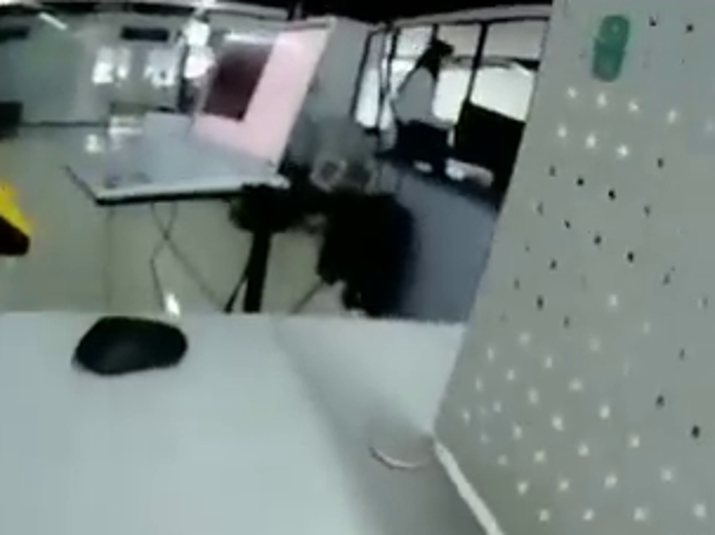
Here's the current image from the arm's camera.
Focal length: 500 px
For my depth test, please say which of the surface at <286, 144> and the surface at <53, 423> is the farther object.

The surface at <286, 144>

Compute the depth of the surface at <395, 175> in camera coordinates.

~266.3 cm

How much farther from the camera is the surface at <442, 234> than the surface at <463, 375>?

~202.0 cm

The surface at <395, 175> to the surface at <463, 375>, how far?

~237.9 cm

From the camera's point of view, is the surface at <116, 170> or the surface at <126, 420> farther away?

The surface at <116, 170>

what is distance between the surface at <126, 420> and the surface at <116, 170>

~42.9 cm

